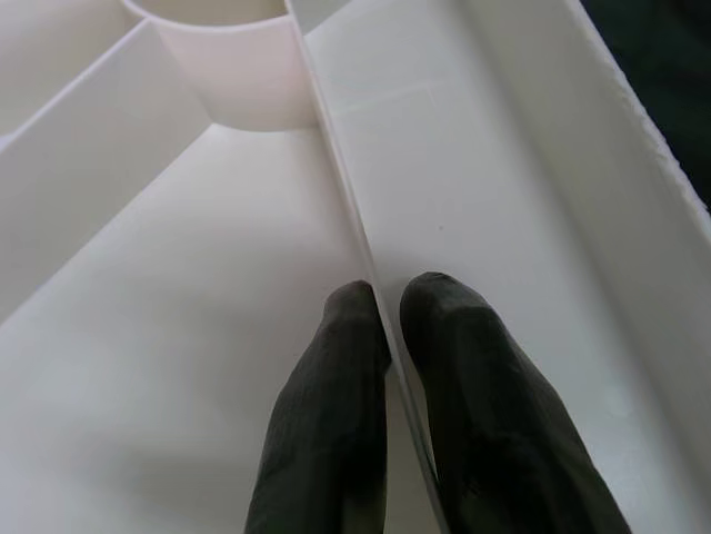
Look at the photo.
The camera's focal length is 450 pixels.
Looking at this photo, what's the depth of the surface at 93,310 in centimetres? 11.6
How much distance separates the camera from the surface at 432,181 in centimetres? 11.6
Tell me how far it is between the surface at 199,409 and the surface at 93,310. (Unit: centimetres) 4.3
